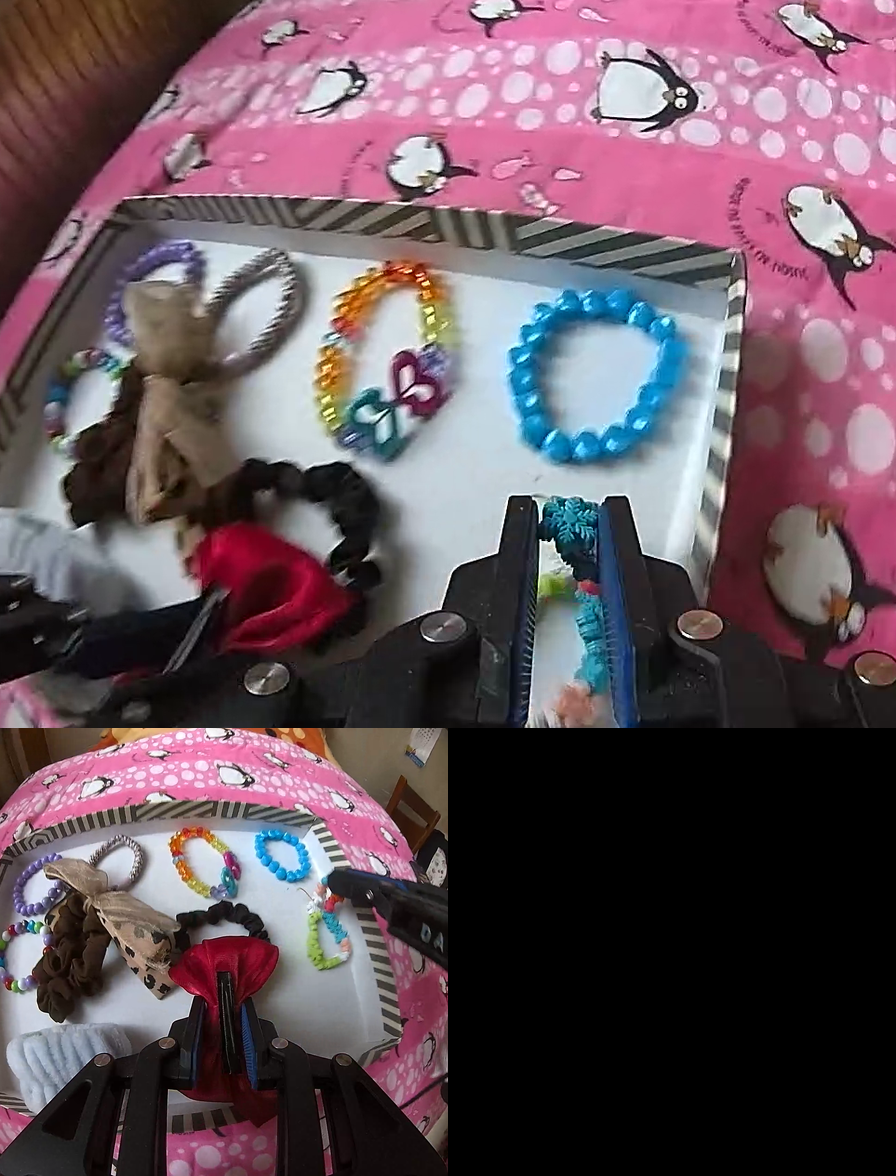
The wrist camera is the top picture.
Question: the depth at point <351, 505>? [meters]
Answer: Close to 0.175 meters.

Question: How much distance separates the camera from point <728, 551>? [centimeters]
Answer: About 14.8 centimeters.

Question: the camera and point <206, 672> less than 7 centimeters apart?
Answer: no

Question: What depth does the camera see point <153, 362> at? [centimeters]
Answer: Looks like 21.1 centimeters.

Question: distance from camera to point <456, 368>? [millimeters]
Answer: 205 millimeters, roughly.

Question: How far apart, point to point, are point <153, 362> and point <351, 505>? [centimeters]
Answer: Somewhere around 10.6 centimeters.

